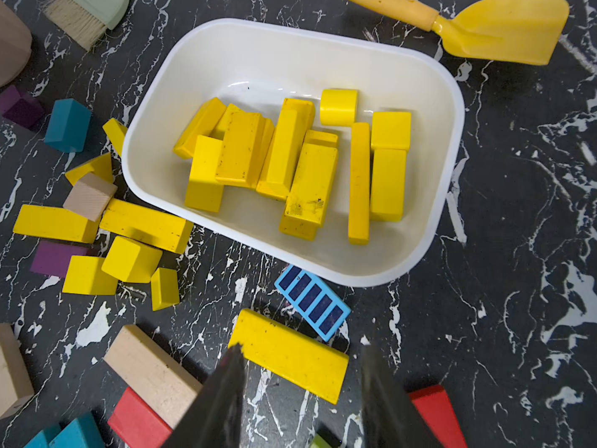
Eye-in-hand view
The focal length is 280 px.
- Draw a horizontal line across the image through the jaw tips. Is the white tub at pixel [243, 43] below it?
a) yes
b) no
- b) no
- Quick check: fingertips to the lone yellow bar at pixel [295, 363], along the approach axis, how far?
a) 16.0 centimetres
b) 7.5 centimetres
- b) 7.5 centimetres
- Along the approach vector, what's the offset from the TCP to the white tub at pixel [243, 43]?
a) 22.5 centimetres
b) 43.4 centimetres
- a) 22.5 centimetres
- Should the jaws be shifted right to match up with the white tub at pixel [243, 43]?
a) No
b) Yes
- a) No
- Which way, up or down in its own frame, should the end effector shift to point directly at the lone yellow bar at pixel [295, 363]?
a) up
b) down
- b) down
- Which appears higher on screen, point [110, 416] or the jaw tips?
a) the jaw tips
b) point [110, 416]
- a) the jaw tips
